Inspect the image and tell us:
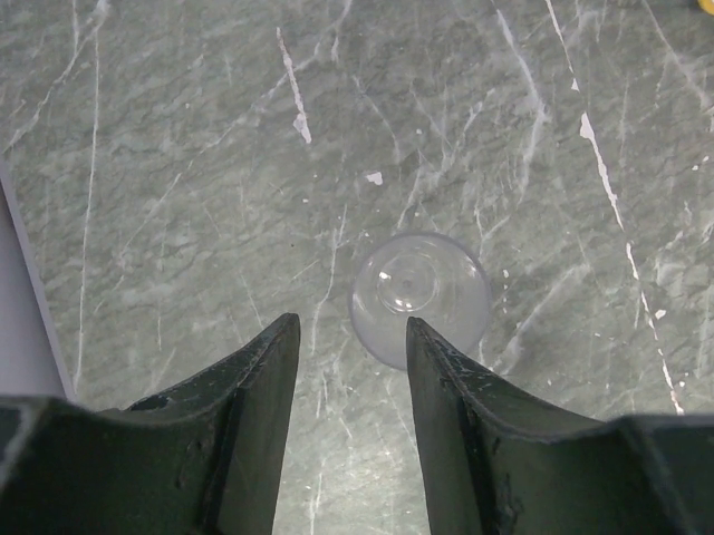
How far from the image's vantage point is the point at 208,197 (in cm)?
38.4

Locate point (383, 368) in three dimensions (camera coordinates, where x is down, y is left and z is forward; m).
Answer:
(0.084, -0.023, 0.373)

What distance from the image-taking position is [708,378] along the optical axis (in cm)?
35.1

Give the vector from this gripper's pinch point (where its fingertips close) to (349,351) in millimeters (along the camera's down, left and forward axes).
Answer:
(51, 7, 227)

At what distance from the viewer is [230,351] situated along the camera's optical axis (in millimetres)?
384

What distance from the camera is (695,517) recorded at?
3.0 cm

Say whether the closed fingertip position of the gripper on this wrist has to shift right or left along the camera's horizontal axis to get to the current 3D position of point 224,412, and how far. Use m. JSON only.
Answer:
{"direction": "left", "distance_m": 0.025}

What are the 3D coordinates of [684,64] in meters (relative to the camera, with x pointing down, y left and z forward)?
(-0.167, -0.265, 0.349)

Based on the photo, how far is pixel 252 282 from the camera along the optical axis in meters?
0.382

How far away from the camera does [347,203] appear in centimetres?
37.4

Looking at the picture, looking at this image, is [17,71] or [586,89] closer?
[586,89]

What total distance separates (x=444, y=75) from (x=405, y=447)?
318 millimetres

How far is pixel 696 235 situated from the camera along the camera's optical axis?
350 millimetres

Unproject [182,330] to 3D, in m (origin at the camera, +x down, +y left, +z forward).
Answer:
(0.054, 0.155, 0.388)

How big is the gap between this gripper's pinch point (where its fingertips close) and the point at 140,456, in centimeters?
10.4

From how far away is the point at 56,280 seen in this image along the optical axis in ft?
1.303

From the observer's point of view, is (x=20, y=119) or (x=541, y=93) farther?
(x=20, y=119)

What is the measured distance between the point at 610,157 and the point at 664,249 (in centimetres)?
8.6

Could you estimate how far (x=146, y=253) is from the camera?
1.278ft

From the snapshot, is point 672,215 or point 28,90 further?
point 28,90

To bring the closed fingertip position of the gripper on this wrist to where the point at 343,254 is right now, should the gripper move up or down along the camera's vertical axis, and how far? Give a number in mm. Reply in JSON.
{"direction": "up", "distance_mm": 32}

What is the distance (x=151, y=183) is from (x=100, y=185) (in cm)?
4.8

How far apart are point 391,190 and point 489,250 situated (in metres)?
0.096

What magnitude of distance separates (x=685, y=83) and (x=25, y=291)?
60.7 centimetres

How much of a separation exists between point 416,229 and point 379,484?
22.2 cm
